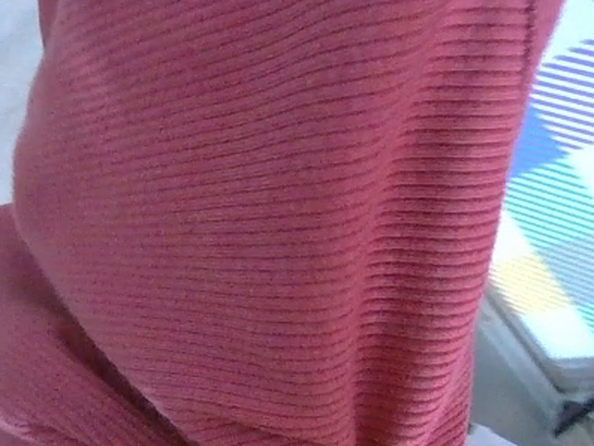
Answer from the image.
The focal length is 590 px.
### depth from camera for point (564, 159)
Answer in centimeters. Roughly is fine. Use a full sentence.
Along the camera's viewing axis, point (564, 159) is 52 cm out.

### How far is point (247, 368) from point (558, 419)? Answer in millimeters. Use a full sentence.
The real-world distance between point (247, 368) and point (558, 419) is approximately 710 mm.

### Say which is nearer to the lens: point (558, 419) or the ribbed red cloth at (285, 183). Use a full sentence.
Of point (558, 419) and the ribbed red cloth at (285, 183), nearest the camera position is the ribbed red cloth at (285, 183).

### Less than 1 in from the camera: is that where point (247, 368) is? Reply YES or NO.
NO

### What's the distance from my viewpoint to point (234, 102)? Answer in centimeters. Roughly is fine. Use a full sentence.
The camera is separated from point (234, 102) by 8 cm.

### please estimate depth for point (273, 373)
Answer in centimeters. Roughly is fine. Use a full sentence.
The camera sees point (273, 373) at a depth of 9 cm.

